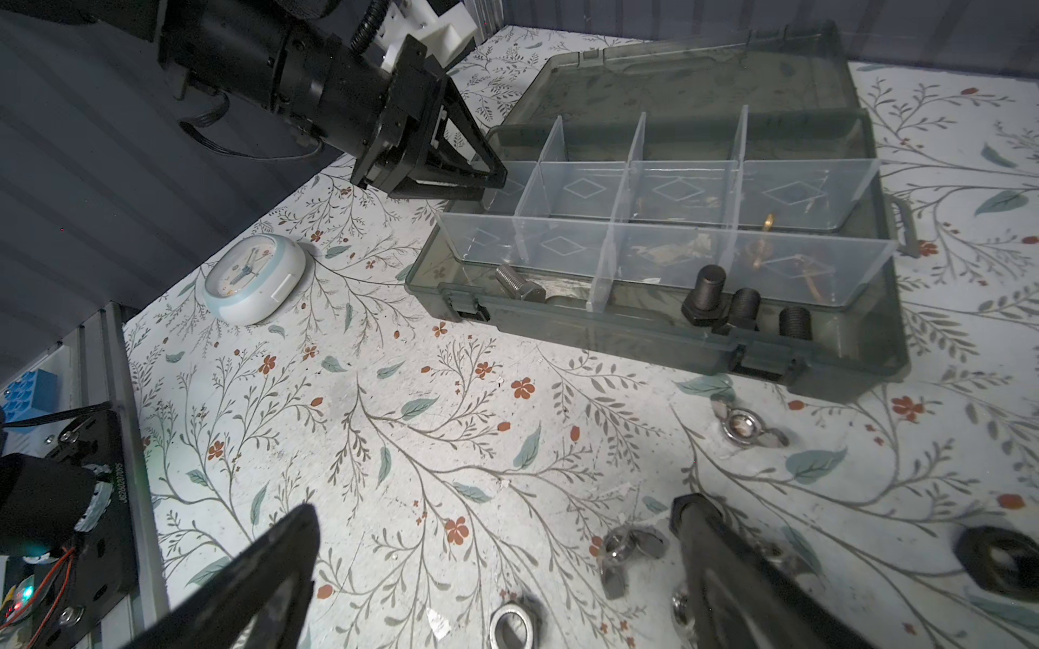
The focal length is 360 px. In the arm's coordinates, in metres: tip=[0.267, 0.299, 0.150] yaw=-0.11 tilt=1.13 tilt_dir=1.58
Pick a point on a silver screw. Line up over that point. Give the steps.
Silver screw: pixel (525, 289)
Where the gripper would land: (566, 574)
Error right in the image ≈ -0.012 m
Error up in the image ≈ 0.173 m
Image right, in the arm's axes = (cos(yaw), sin(yaw)) = (cos(-0.11), sin(-0.11)) = (0.994, -0.110)
Image up, in the arm's axes = (-sin(yaw), cos(yaw)) = (0.110, 0.994)
Move = error right × image right + error up × image up = -0.012 × (0.994, -0.110) + 0.173 × (0.110, 0.994) = (0.007, 0.173) m
Target = tip + move = (0.267, 0.299) + (0.007, 0.173) = (0.274, 0.472) m
Distance to move = √(0.007² + 0.173²) = 0.173 m
Already lined up (within 0.02 m)? 0.173 ≥ 0.02, so no
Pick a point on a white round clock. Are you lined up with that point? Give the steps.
White round clock: pixel (254, 276)
Where the gripper would land: (566, 574)
Error right in the image ≈ -0.288 m
Error up in the image ≈ 0.238 m
Image right, in the arm's axes = (cos(yaw), sin(yaw)) = (cos(-0.11), sin(-0.11)) = (0.994, -0.110)
Image up, in the arm's axes = (-sin(yaw), cos(yaw)) = (0.110, 0.994)
Move = error right × image right + error up × image up = -0.288 × (0.994, -0.110) + 0.238 × (0.110, 0.994) = (-0.260, 0.268) m
Target = tip + move = (0.267, 0.299) + (-0.260, 0.268) = (0.007, 0.567) m
Distance to move = √((-0.260)² + 0.268²) = 0.373 m
Lined up (within 0.02 m)? 0.373 ≥ 0.02, so no
